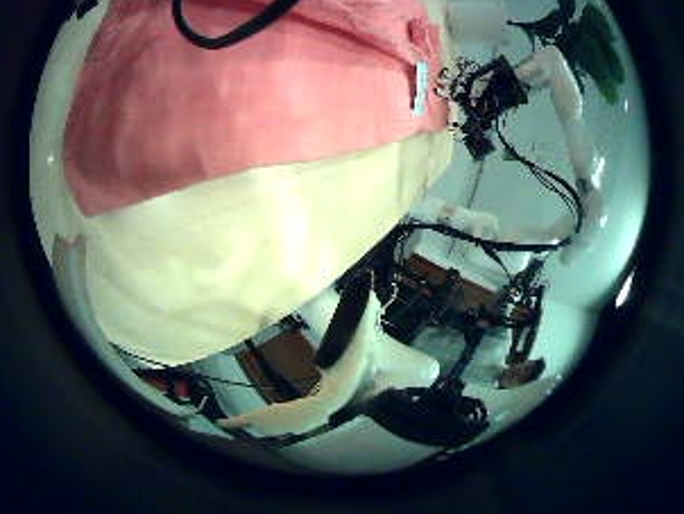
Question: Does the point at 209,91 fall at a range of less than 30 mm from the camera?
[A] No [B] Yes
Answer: A

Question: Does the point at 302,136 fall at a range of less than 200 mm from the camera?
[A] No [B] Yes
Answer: B

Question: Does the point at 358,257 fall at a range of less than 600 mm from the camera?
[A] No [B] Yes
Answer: B

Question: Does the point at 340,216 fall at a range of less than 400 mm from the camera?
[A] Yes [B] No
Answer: A

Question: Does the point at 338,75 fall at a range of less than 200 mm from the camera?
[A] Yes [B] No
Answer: A

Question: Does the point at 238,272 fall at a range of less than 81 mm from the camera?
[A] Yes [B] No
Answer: B

